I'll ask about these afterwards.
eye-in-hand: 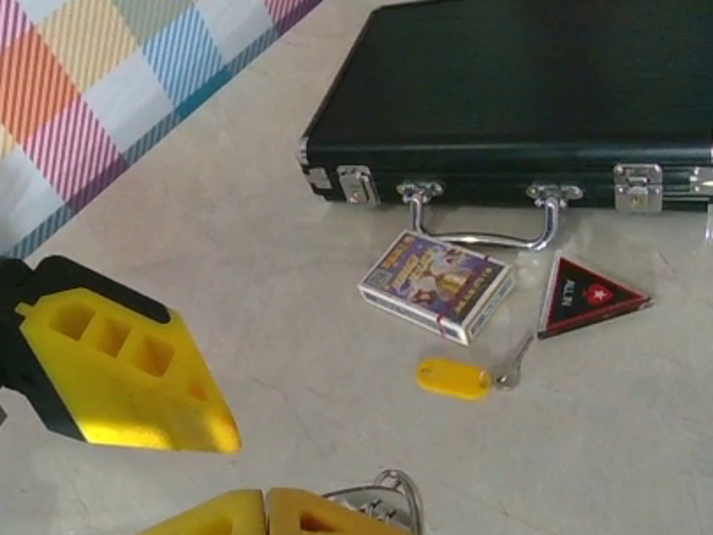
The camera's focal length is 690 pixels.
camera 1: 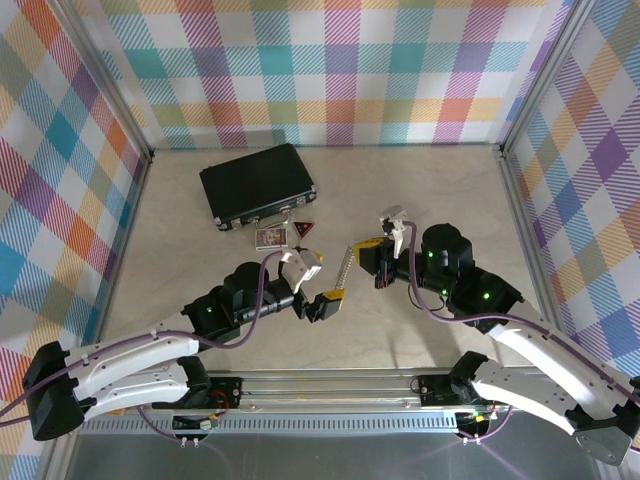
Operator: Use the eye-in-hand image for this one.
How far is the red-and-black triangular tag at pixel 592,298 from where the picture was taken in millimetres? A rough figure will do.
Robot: From the lens, the red-and-black triangular tag at pixel 592,298 is about 424mm away.
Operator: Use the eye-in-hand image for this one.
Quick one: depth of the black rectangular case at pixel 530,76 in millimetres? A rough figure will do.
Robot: The depth of the black rectangular case at pixel 530,76 is 492mm.
